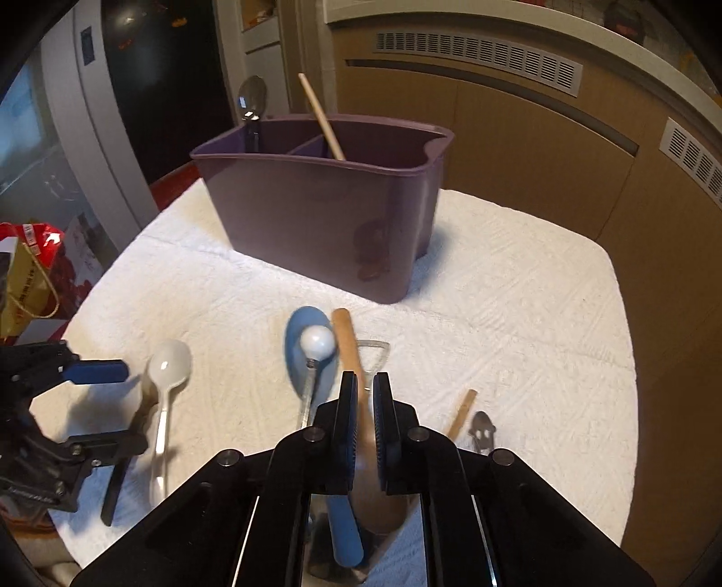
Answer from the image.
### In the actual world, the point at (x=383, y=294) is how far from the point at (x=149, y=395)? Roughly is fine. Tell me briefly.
Roughly 20 cm.

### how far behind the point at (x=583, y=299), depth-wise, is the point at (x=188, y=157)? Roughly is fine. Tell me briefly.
I'd say 151 cm.

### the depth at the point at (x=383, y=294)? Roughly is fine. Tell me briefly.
About 19 cm from the camera.

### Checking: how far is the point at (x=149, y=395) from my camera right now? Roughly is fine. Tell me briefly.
The point at (x=149, y=395) sits about 16 cm away.

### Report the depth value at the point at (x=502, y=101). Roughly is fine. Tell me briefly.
It's roughly 44 cm from the lens.

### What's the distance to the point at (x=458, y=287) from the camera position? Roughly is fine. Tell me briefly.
I'd say 21 cm.

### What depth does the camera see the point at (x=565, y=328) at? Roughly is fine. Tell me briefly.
That's 18 cm.

